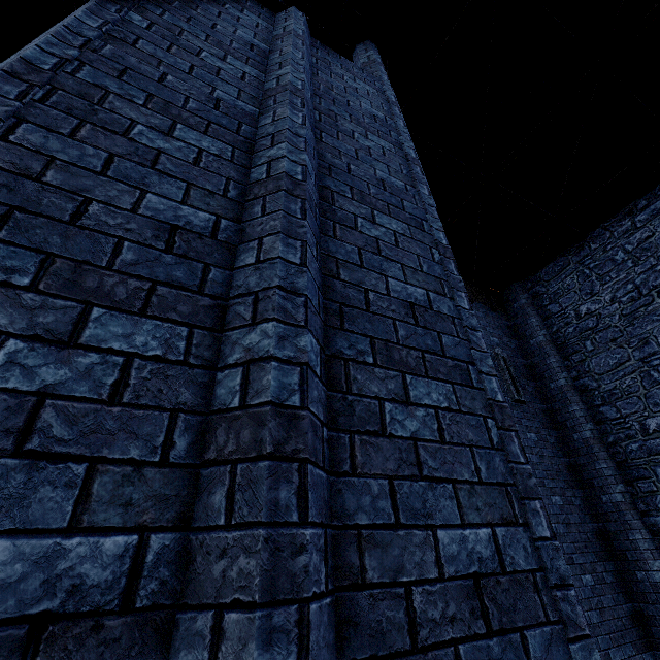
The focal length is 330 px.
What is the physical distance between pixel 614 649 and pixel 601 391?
5.47m

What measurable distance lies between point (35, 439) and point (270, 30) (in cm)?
483

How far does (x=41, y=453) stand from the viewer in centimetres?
98

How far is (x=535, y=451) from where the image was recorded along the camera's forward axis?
27.6 ft

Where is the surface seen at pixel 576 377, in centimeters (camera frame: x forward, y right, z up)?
(948, 710, -138)

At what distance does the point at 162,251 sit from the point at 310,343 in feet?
2.72

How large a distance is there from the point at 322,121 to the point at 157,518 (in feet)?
11.2

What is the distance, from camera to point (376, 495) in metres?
1.40

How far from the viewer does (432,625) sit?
1228 millimetres

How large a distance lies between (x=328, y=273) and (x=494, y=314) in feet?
35.4

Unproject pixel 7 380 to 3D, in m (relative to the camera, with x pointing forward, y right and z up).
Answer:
(1.03, -1.01, -0.16)

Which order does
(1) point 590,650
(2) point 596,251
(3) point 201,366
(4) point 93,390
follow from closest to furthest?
(4) point 93,390
(3) point 201,366
(1) point 590,650
(2) point 596,251

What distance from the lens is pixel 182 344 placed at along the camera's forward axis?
4.43 ft

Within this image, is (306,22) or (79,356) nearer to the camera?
(79,356)

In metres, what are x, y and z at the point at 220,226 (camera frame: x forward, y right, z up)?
(1.81, -0.60, 0.57)

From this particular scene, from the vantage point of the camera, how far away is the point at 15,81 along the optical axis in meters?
1.67

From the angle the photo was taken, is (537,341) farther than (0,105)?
Yes

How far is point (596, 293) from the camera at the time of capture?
9.53 m

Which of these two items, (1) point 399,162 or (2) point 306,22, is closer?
(1) point 399,162

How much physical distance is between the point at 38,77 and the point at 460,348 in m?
2.89

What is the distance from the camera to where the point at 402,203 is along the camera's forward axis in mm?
3031

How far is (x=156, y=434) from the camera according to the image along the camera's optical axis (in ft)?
3.74

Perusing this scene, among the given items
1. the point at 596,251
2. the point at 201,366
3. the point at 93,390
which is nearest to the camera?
the point at 93,390
